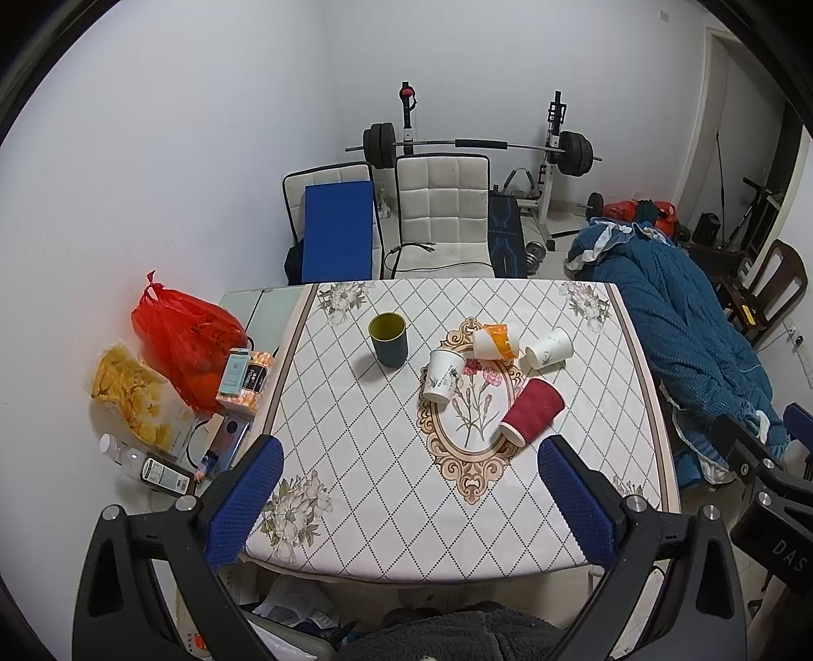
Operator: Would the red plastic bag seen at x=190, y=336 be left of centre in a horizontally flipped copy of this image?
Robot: no
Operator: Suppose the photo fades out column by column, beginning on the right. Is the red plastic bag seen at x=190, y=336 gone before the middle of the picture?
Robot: no
